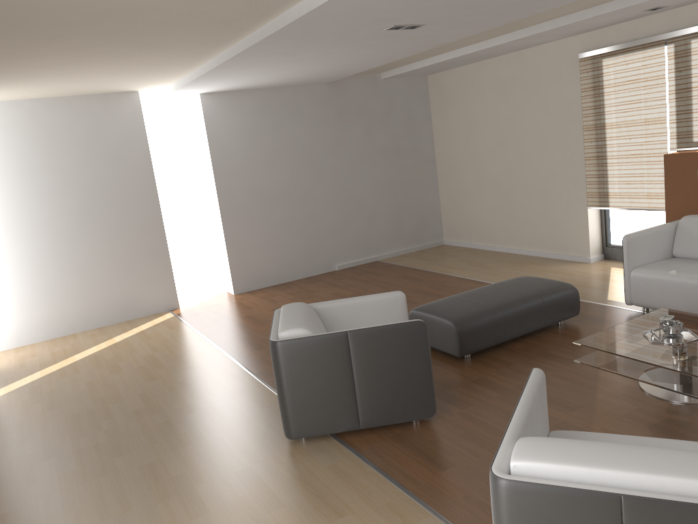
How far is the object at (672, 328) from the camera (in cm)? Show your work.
Opposite edges: (661, 324), (683, 324)
Actual size ~ 13.4 cm
Apparent size = 683 - 661 = 22 px
Focal length ~ 600 px
Distance = focal length * actual size / apparent size = 600 * 13.4 / 22 = 365.5 cm
